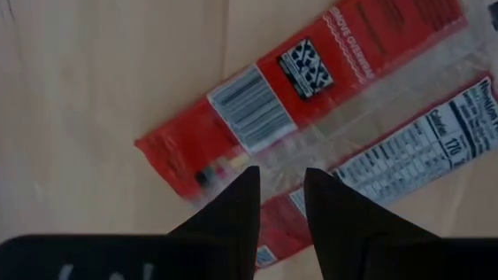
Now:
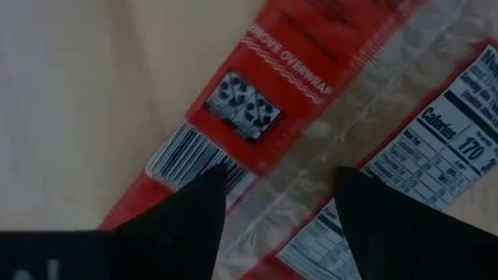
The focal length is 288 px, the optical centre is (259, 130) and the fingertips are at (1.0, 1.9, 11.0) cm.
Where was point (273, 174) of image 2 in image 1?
[310, 129]
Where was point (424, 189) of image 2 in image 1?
[413, 169]
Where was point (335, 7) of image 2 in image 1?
[397, 15]
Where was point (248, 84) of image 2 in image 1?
[316, 53]
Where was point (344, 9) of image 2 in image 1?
[402, 19]
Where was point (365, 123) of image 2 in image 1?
[389, 108]
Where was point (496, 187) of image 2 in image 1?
[456, 183]
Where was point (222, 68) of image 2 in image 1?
[300, 34]
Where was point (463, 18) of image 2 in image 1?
[477, 52]
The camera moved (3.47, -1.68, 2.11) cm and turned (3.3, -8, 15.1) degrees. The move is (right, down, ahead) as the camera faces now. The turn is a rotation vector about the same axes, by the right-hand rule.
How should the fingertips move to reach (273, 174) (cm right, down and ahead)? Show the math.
In image 1: (310, 129)
Lens distortion: small
Corrected for the turn = (310, 129) rotated by (-3.3, 8, -15.1) degrees = (352, 127)
Disparity in x = 352 - 273 = 79 px
Pixels from centre = 352 - 259 = 93 px
Depth = (focal length × move right - pixels from centre × move ahead) / disparity = (288 × 3.47 - 93 × 2.11) / 79 = (999.36 - 196.23) / 79 = 803.13 / 79 = 10.2 cm
Right of the camera = (x - centre x) × depth / focal length = (273 - 259) × 10.2 / 288 = 0.5 cm
Down from the camera = (y - centre y) × depth / focal length = (174 - 130) × 10.2 / 288 = 1.6 cm
From the fingertips = (right, down, depth) - fingertips = (0.5, 1.6, 10.2) - (1.0, 1.9, 11.0) = (-0.5, -0.3, -0.8) cm
Would the fingertips close on that exact spot? yes
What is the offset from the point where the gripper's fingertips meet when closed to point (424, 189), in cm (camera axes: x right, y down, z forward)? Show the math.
In image 1: (413, 169)
Lens distortion: small
Corrected for the turn = (413, 169) rotated by (-3.3, 8, -15.1) degrees = (478, 139)
Disparity in x = 478 - 424 = 54 px
Pixels from centre = 478 - 259 = 219 px
Depth = (focal length × move right - pixels from centre × move ahead) / disparity = (288 × 3.47 - 219 × 2.11) / 54 = (999.36 - 462.09) / 54 = 537.27 / 54 = 9.9 cm
Right of the camera = (x - centre x) × depth / focal length = (424 - 259) × 9.9 / 288 = 5.7 cm
Down from the camera = (y - centre y) × depth / focal length = (189 - 130) × 9.9 / 288 = 2.0 cm
From the fingertips = (right, down, depth) - fingertips = (5.7, 2.0, 9.9) - (1.0, 1.9, 11.0) = (4.7, 0.1, -1.1) cm
Would the fingertips close on that exact spot? maybe
